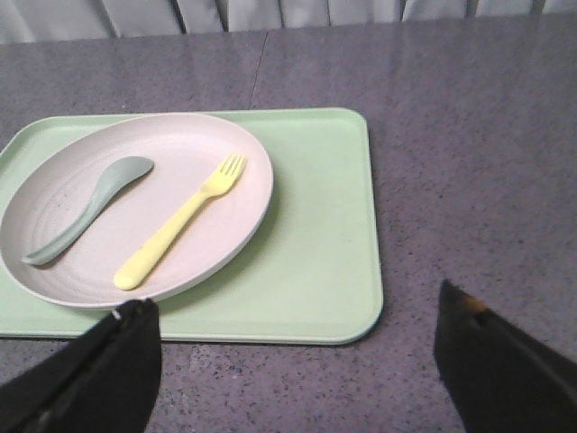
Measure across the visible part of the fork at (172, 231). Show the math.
True size: about 16.2 cm
Edge pixels: (119, 287), (244, 156)
Size in the image = sqrt((244 - 119)^2 + (287 - 156)^2) = 181 px
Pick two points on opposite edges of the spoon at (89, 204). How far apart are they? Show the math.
True size: about 13.9 cm
Edge pixels: (28, 263), (141, 157)
Size in the image = sqrt((141 - 28)^2 + (263 - 157)^2) = 155 px
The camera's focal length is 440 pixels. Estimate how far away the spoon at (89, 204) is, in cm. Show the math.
Distance = focal length * true size / size in the image = 440 * 13.9 / 155 = 39.5 cm
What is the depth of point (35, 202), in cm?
39.7
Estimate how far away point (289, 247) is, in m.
0.352
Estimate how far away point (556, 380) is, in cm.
7.3
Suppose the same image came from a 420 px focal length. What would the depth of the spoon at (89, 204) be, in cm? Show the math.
Distance = focal length * true size / size in the image = 420 * 13.9 / 155 = 37.7 cm
